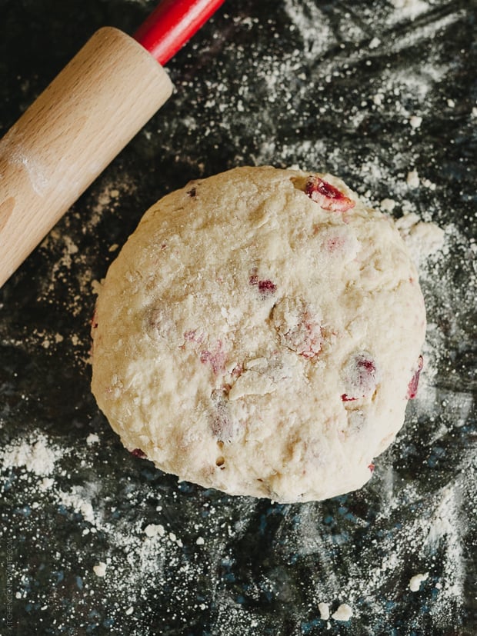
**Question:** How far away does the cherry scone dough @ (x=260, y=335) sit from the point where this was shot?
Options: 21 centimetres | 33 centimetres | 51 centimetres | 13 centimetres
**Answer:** 51 centimetres

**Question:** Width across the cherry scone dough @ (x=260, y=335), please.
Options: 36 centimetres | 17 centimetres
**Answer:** 17 centimetres

